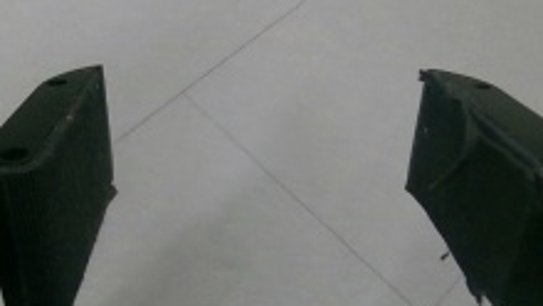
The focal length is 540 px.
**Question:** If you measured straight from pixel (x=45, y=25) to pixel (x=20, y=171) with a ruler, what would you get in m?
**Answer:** 0.120

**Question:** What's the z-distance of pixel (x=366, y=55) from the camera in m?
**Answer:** 0.180

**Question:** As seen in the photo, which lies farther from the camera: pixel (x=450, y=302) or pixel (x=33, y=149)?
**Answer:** pixel (x=450, y=302)

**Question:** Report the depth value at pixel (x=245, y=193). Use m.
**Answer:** 0.151

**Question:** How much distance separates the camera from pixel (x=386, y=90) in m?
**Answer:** 0.174

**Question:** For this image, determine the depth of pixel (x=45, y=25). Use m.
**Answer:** 0.173

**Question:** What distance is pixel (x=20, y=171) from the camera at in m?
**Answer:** 0.070

